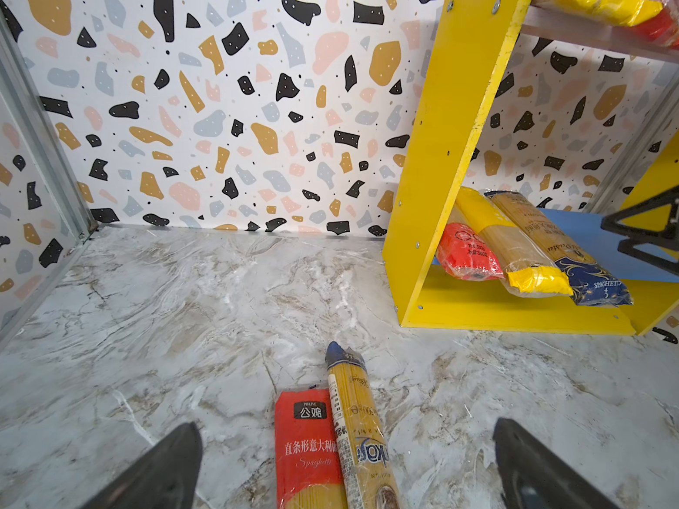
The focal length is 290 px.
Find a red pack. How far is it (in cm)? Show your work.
Location: (466, 257)
Opposite edges: (450, 274), (484, 242)
Size in the image = √((484 − 450)² + (274 − 242)²) = 47 px
Real size ≈ 6.3 cm
Depth = focal length × real size ÷ size in the image = 290 × 6.3 ÷ 47 = 38.9 cm
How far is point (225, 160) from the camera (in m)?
0.582
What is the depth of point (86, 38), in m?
0.442
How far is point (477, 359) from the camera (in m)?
0.485
